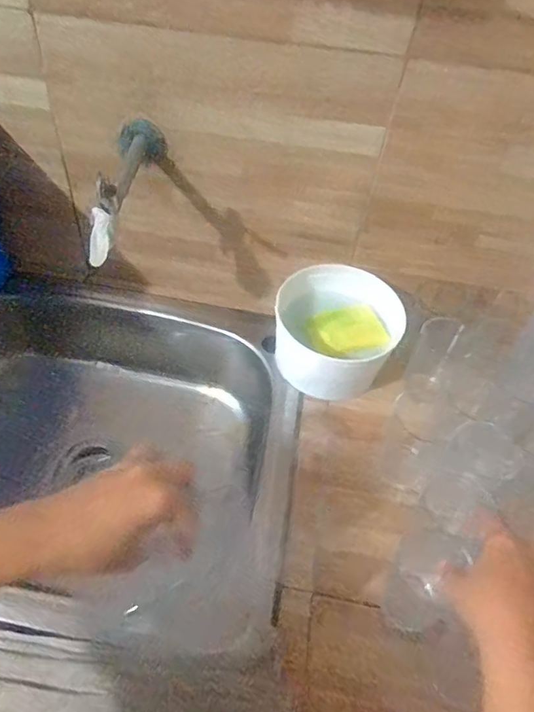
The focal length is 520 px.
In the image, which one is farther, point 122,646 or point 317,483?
point 317,483

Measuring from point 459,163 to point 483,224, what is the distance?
94mm

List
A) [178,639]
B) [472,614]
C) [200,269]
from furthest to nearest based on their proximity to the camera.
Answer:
[200,269] > [178,639] > [472,614]

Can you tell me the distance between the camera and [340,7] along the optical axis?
19.07 inches

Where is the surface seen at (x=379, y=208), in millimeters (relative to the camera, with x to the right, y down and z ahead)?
(144, -191, 663)

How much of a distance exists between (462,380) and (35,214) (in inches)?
25.92

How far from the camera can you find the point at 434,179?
0.623 meters

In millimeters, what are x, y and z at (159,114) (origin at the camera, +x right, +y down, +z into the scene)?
(-128, -288, 593)

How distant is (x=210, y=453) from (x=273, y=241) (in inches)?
14.59

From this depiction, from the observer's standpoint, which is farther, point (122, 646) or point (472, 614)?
point (122, 646)

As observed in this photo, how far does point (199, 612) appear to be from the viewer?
0.564m

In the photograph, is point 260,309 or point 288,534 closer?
point 288,534

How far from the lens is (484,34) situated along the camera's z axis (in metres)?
0.490

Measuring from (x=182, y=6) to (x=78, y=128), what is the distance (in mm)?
215

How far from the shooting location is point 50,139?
65.2cm

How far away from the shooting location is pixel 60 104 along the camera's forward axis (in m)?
0.611

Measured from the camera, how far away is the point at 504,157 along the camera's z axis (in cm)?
58.6

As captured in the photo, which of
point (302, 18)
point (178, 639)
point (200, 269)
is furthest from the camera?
point (200, 269)

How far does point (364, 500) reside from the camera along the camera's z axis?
2.124ft

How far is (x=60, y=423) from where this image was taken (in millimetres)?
867

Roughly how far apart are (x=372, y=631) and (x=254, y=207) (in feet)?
1.670

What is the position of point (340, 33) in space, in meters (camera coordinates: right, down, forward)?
(0.074, -0.325, 0.504)

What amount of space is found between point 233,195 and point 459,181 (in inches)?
10.98
